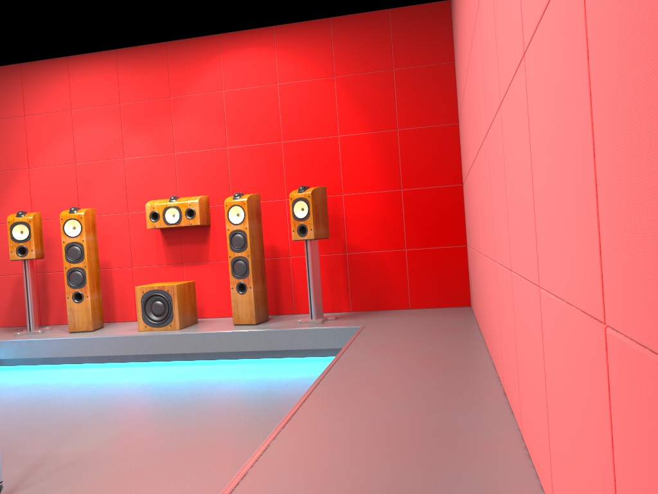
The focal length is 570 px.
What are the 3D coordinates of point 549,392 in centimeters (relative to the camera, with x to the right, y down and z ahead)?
(46, 30, 119)

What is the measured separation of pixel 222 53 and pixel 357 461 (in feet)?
13.9

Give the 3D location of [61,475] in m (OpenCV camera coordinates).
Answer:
(-1.09, 0.93, 2.33)

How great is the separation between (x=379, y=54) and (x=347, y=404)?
11.2ft

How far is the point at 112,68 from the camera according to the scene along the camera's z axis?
5221 millimetres

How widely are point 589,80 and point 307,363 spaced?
3.59 metres

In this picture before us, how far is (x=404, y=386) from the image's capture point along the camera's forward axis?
7.78ft

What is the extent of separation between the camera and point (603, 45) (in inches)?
26.0

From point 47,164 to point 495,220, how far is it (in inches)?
184

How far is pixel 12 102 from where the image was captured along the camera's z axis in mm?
5431

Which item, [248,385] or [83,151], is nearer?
[248,385]

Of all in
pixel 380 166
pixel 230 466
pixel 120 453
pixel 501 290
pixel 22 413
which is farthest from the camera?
pixel 380 166

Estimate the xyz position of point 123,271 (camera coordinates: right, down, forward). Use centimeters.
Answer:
(-190, 22, 526)

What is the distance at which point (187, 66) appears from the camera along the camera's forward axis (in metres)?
5.08

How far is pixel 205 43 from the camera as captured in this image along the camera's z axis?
16.5 ft

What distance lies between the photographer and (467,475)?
4.86ft

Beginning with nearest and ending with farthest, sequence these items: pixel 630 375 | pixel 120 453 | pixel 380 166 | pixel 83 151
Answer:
pixel 630 375 → pixel 120 453 → pixel 380 166 → pixel 83 151

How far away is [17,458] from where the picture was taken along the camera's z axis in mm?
2564

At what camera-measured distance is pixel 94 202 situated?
529 centimetres

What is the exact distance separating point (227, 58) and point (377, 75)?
1.34m

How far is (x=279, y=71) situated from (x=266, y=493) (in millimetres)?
4084

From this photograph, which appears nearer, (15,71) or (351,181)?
(351,181)

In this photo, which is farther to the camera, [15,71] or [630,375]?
[15,71]
